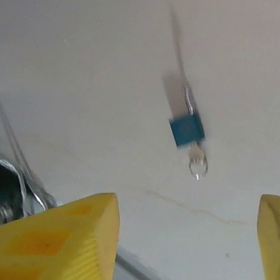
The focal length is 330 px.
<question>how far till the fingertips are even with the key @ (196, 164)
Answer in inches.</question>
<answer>6.0 in</answer>
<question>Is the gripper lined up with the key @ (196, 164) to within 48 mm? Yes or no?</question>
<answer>no</answer>
